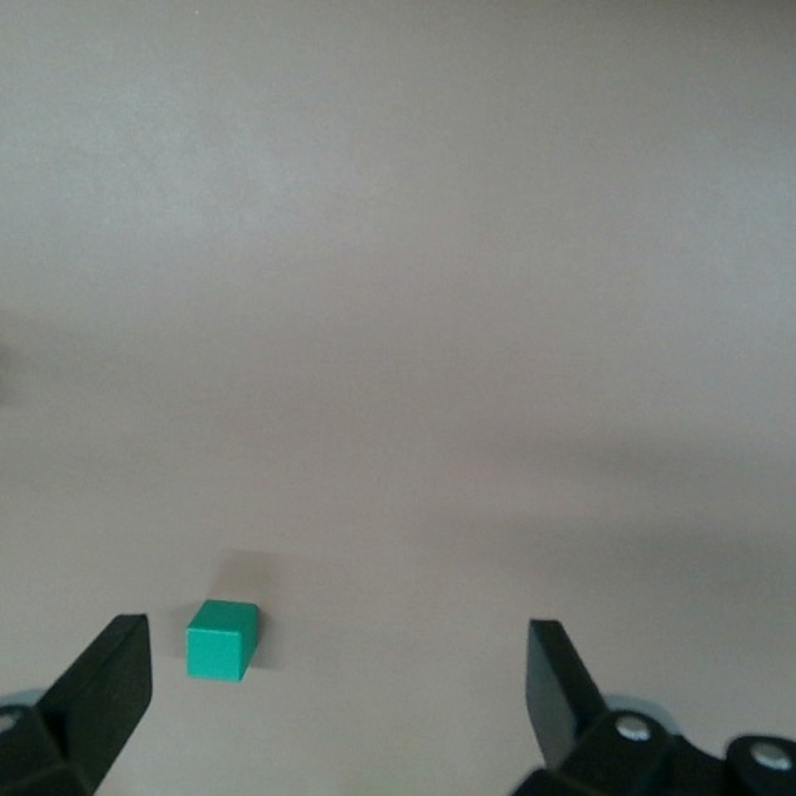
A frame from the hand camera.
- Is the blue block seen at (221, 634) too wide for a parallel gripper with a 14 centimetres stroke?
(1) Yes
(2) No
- (2) No
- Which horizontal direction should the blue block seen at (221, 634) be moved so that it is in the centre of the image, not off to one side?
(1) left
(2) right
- (2) right
